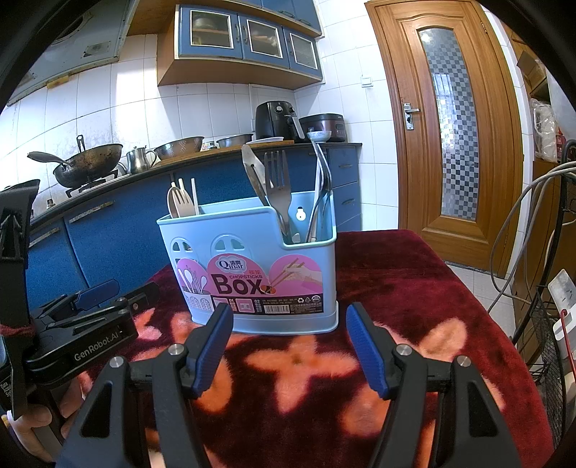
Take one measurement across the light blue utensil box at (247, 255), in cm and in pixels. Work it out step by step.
Physical size ≈ 15.5 cm
Opposite edges: (245, 199), (251, 332)
Size in pixels = sqrt((251 - 245)^2 + (332 - 199)^2) = 133 px
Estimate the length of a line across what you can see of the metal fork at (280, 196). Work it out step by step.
Physical size ≈ 2.3 cm
Opposite edges: (267, 198), (291, 196)
Size in pixels = sqrt((291 - 267)^2 + (198 - 196)^2) = 24 px
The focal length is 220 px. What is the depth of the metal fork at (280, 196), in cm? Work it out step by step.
Distance = focal length * physical size / size in pixels = 220 * 2.3 / 24 = 21.1 cm
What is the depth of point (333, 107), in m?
1.369
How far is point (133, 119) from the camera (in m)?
0.778
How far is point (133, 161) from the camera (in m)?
0.781
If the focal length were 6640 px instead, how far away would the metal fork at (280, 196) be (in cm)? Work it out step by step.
Distance = focal length * physical size / size in pixels = 6640 * 2.3 / 24 = 636.3 cm
